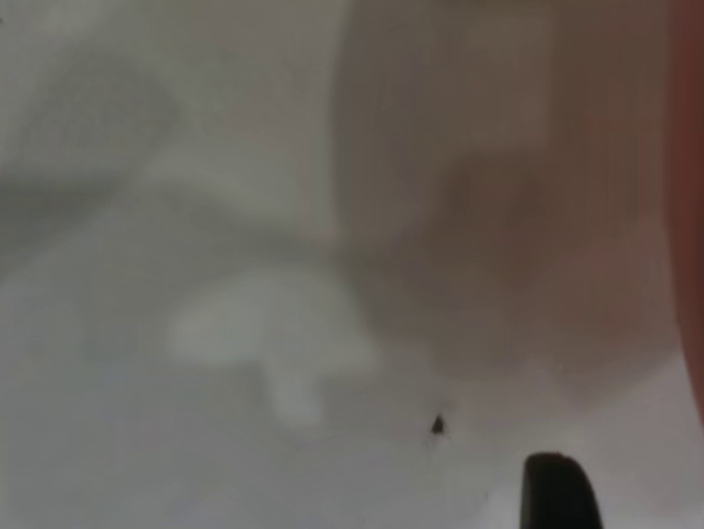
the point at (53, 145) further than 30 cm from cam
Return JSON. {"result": false}
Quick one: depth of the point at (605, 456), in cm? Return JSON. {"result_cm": 27.0}
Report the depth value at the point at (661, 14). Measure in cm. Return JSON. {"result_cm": 28.1}
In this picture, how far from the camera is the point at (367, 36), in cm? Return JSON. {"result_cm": 24.7}
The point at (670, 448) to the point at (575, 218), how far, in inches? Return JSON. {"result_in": 3.1}
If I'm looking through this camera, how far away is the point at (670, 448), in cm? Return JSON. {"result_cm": 27.9}
